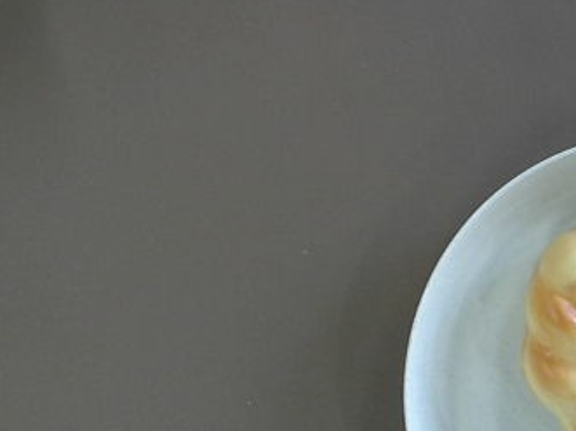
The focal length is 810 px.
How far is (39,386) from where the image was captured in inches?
13.42

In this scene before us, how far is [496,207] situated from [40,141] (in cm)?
18.9

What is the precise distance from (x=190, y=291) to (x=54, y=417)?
7.4 cm

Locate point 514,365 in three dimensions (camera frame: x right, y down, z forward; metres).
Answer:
(0.091, 0.061, 0.322)

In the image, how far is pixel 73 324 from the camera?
0.341m

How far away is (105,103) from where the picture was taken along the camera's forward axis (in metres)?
0.344

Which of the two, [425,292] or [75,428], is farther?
[75,428]

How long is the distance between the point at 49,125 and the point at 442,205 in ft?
0.548

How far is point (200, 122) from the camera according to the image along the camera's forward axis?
34.0 centimetres

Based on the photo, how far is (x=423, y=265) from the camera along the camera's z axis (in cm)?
33.1

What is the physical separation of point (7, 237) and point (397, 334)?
6.50 inches

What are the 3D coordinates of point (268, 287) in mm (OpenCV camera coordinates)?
(-8, 29, 335)

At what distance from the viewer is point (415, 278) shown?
0.331 metres

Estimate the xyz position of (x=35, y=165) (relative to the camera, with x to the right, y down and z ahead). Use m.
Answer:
(-0.104, -0.021, 0.345)

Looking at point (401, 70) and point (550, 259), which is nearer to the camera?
point (550, 259)

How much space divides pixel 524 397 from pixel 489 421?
0.017 metres

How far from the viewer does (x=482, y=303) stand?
1.061ft

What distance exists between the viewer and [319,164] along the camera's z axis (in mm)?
336

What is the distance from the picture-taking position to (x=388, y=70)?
0.335m

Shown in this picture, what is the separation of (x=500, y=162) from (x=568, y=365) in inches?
3.39

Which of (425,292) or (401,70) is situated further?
(401,70)
